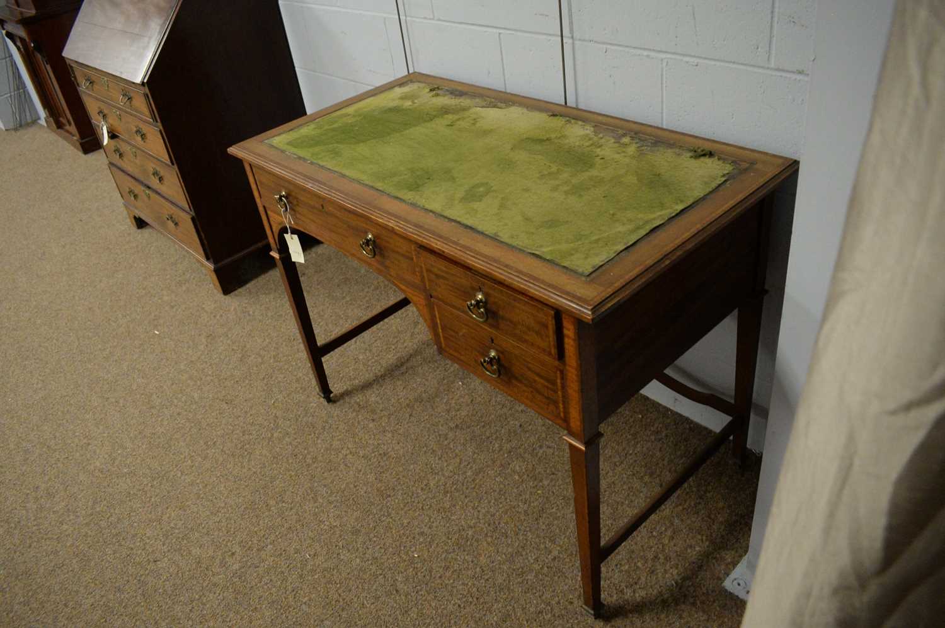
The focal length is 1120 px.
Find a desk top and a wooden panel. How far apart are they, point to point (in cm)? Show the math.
Desk top: pixel (513, 262), depth ≈ 218.1 cm
Wooden panel: pixel (674, 313), depth ≈ 234.1 cm
Gap in the image plane ≈ 35.5 cm
Depth gap = 234.1 - 218.1 = 16.0 cm
Straight-line distance = sqrt(gap in the image plane^2 + depth gap^2) = sqrt(35.5^2 + 16.0^2) = 38.9 cm
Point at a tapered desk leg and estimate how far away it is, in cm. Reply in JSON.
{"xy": [587, 516], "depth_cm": 241.9}
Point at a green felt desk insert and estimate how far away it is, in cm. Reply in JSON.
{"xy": [510, 169], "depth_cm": 252.0}
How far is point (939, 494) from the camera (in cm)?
91.8
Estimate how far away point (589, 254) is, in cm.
216.5
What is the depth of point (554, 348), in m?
2.176
